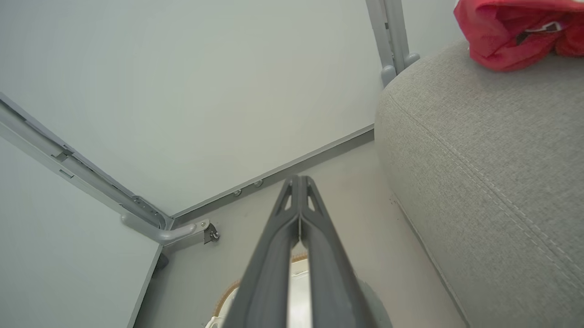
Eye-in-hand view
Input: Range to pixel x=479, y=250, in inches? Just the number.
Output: 7.7
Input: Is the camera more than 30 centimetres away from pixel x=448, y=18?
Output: yes
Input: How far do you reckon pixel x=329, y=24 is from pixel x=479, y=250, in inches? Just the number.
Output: 21.8
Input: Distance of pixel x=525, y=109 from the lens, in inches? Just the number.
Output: 7.8
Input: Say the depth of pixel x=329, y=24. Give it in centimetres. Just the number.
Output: 53.4
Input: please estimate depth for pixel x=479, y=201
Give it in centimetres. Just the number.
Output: 19.6
